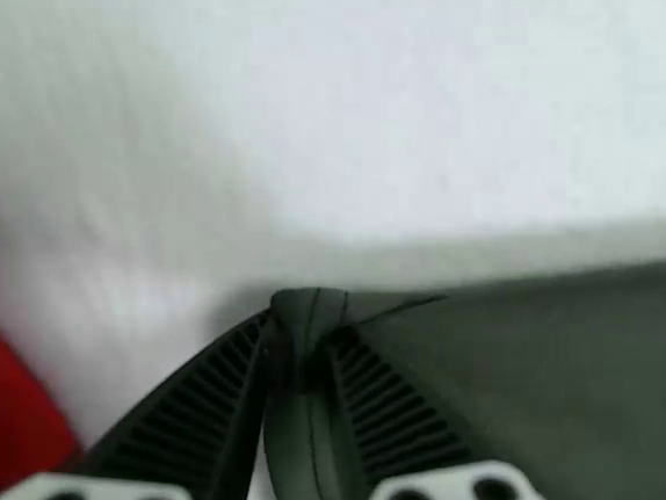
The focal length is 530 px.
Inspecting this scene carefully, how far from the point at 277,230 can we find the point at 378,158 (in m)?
0.028

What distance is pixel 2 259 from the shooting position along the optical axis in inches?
4.72

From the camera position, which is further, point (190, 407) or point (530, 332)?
point (530, 332)

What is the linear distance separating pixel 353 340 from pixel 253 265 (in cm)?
2.9

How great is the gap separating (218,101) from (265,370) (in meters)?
0.058

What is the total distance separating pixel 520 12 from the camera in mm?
98

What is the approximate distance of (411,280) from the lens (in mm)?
127

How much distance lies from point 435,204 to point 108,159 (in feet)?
0.233

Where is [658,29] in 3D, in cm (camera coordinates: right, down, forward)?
(6.1, -4.1, 10.0)

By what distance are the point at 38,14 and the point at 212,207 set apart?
0.159ft

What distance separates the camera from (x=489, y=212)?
0.119 meters

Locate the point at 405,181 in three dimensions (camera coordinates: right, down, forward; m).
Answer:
(0.016, -0.015, 0.114)

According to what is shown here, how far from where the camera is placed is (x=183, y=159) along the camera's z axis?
0.110m

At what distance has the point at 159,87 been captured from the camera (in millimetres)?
103

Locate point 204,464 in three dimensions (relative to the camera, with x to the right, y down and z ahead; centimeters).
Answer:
(-2.0, 3.3, 8.2)

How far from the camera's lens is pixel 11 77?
101 millimetres

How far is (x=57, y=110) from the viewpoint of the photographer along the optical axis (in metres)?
0.104

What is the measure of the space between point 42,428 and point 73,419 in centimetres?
1.1

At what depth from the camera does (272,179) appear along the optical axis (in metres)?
0.113

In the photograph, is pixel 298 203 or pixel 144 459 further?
pixel 298 203

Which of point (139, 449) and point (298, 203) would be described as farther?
point (298, 203)
